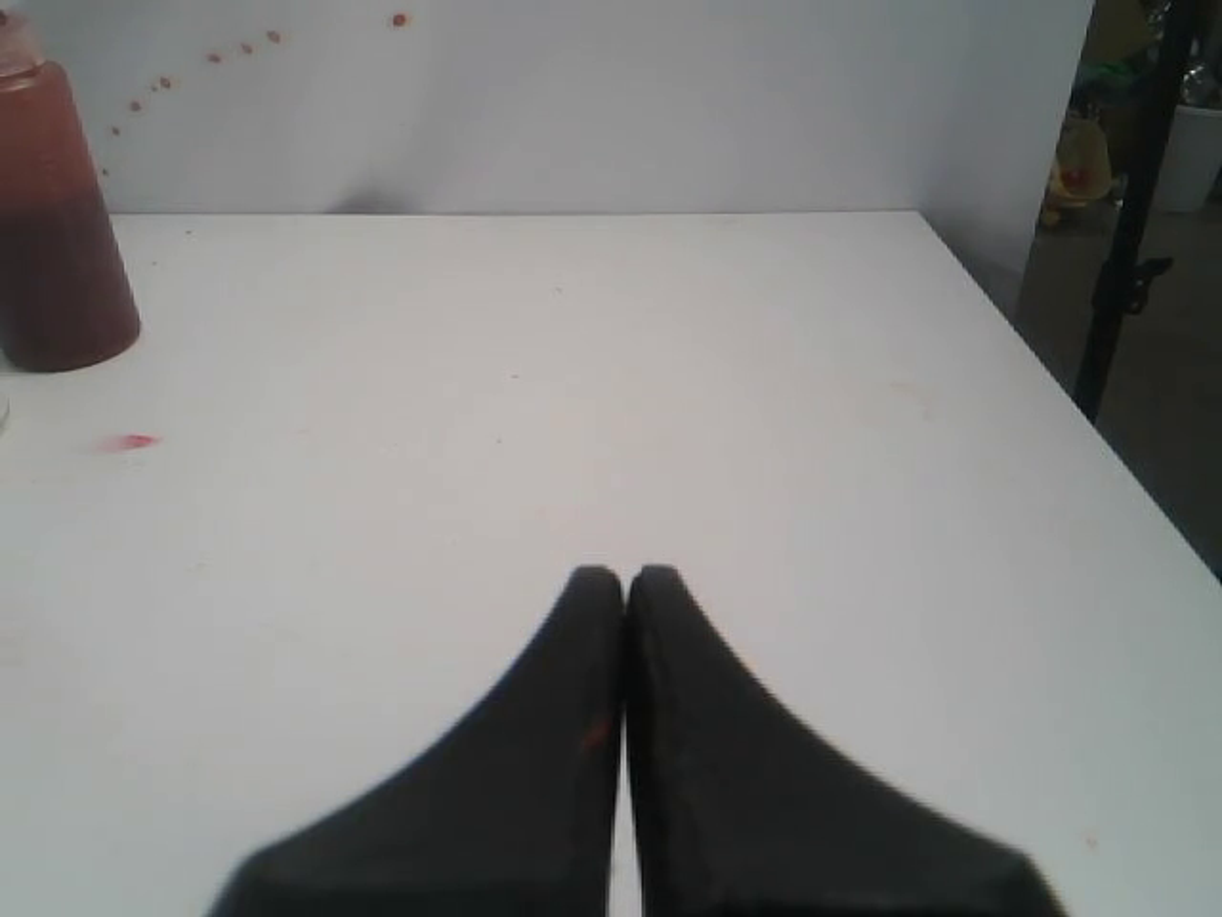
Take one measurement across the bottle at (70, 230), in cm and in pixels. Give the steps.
True span ≈ 14.7 cm
Endpoints: (70, 83), (70, 369)
Apparent span = 369 − 83 = 286 px
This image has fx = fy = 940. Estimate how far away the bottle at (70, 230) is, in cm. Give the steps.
Depth = focal length × true span / apparent span = 940 × 14.7 / 286 = 48.3 cm
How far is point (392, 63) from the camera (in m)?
0.641
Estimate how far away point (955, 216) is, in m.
0.710
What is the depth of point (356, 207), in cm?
69.8
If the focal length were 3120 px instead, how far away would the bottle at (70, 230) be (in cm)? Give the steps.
Depth = focal length × true span / apparent span = 3120 × 14.7 / 286 = 160.4 cm
